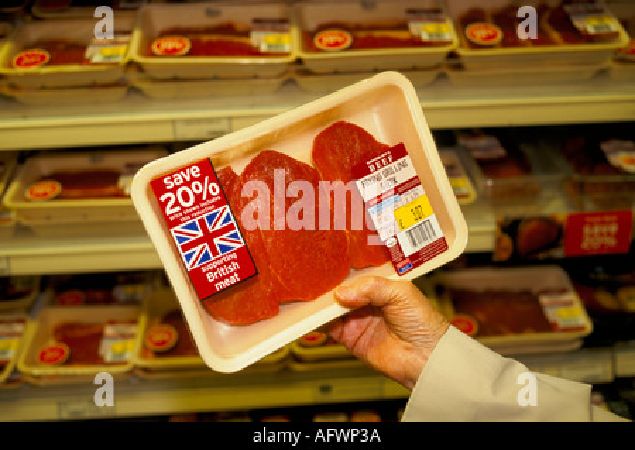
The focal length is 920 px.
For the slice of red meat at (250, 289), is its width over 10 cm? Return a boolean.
false

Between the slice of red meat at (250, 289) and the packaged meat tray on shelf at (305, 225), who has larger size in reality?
packaged meat tray on shelf

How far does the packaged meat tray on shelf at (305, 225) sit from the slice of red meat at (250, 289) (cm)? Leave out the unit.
7.4

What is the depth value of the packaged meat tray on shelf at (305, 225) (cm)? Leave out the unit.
80.3

